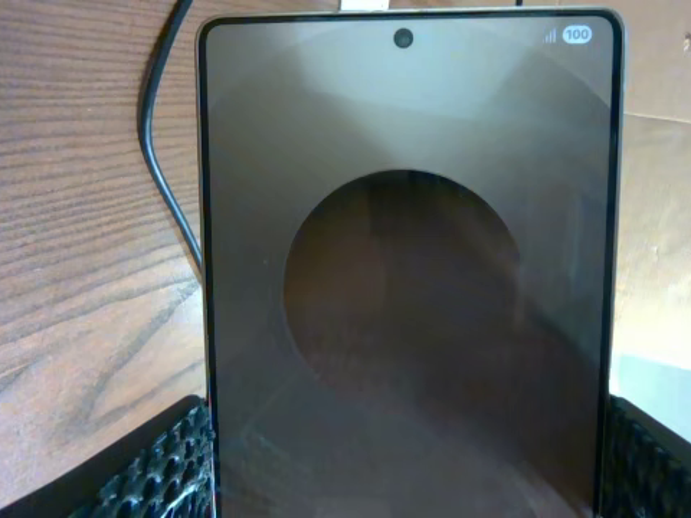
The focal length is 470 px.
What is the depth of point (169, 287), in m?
0.264
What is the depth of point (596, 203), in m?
0.082
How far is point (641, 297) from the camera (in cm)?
79.9
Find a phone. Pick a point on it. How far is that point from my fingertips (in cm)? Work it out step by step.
Where the fingertips would meet: pixel (403, 425), depth ≈ 9.5 cm
Phone: pixel (409, 128), depth ≈ 8.3 cm
Forward = object depth - fingertip depth = 8.3 - 9.5 = -1.2 cm
Right of the fingertips ≈ 0.1 cm
Down from the fingertips ≈ -5.7 cm
Distance = sqrt(forward^2 + right^2 + down^2) = sqrt((-1.2)^2 + 0.1^2 + (-5.7)^2) = 5.8 cm
